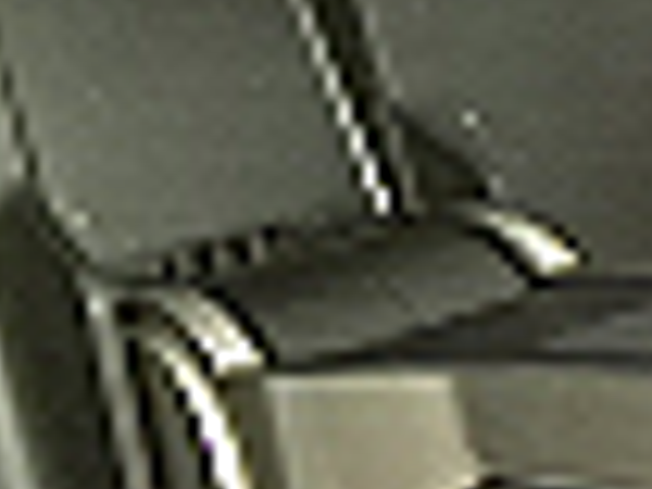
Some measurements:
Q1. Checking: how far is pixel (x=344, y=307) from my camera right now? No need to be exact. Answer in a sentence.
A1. From the lens, pixel (x=344, y=307) is about 17 in away.

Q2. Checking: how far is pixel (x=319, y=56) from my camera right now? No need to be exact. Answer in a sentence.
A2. From the lens, pixel (x=319, y=56) is about 23 in away.

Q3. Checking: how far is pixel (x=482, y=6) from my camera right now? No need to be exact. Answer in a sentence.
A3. From the lens, pixel (x=482, y=6) is about 24 in away.

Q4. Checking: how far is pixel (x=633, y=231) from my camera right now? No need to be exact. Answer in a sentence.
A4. From the lens, pixel (x=633, y=231) is about 25 in away.

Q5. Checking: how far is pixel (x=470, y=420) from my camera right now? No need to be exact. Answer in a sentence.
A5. From the lens, pixel (x=470, y=420) is about 12 in away.

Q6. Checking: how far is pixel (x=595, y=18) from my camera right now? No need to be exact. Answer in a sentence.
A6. From the lens, pixel (x=595, y=18) is about 25 in away.

